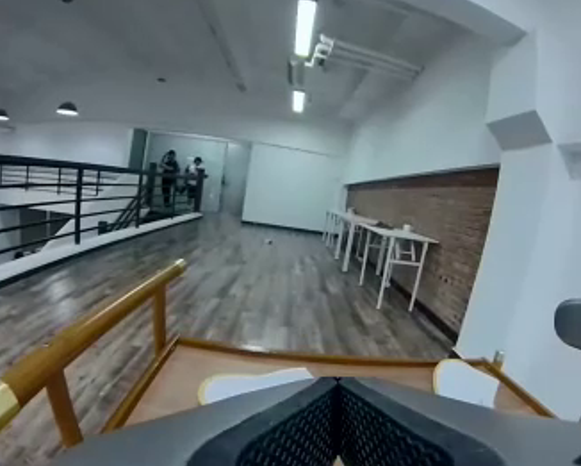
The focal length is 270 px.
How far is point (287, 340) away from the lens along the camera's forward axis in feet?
5.72

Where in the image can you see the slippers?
(264, 386)

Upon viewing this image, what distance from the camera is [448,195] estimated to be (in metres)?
2.27

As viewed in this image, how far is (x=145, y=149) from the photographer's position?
207.57 inches

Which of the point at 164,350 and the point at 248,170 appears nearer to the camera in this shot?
the point at 164,350

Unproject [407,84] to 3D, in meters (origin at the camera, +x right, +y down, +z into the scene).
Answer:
(1.537, -2.065, 3.243)

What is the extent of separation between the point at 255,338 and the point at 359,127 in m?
5.10

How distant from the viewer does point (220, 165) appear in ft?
17.91

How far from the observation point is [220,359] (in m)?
0.43

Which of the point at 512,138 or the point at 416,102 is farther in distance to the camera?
the point at 416,102

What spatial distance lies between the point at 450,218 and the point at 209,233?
4137 mm

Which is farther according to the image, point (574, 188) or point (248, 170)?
point (248, 170)

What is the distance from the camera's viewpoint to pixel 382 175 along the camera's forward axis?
376.4 cm

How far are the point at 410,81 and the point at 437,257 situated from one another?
243.5 centimetres

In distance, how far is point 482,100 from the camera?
169.4 centimetres

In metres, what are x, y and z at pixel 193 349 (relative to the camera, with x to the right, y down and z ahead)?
(-0.173, 0.199, 0.444)

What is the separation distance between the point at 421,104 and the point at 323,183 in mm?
3020

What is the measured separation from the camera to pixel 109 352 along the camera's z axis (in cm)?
130.1
